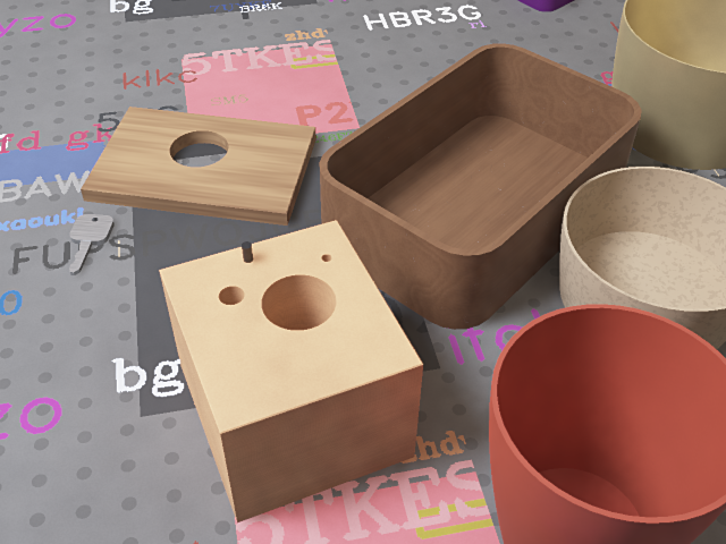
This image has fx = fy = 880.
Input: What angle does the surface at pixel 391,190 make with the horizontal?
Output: 0 degrees.
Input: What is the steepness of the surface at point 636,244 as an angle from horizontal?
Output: 0 degrees.
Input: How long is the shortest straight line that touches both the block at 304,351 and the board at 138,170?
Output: 8 cm.
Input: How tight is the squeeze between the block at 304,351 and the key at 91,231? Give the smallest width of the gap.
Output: 10 cm.
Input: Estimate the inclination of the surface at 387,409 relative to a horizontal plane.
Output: 90 degrees.
